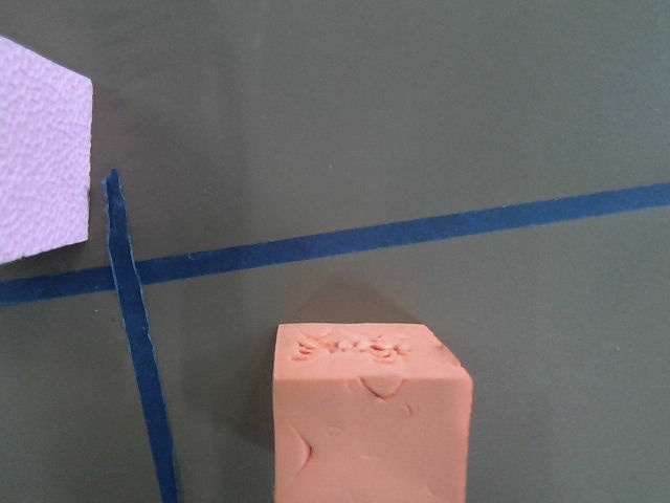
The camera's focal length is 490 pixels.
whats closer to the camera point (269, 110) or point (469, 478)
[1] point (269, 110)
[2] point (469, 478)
1
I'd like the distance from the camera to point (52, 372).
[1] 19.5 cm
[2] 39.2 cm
1
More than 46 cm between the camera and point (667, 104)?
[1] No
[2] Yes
1
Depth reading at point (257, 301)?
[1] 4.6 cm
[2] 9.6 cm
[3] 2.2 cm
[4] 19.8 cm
4
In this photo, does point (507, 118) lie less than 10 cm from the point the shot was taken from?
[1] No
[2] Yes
1
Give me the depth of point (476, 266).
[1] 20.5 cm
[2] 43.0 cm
1
